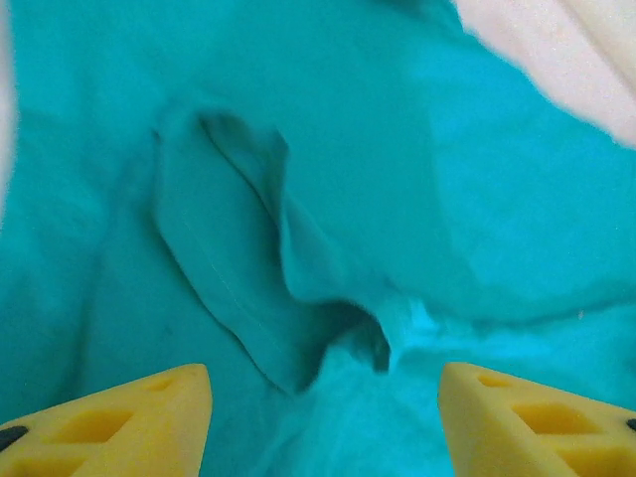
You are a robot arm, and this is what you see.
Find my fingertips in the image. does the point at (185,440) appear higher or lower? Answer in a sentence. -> The point at (185,440) is lower in the image.
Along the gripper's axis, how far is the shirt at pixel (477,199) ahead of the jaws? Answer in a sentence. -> It's 18.6 centimetres.
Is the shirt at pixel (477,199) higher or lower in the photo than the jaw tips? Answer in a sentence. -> In the photo, the shirt at pixel (477,199) appears higher than the jaw tips.
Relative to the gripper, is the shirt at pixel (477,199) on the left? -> no
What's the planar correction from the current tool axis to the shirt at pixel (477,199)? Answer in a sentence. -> Move 10.7 centimetres to the right and 2.1 centimetres down.
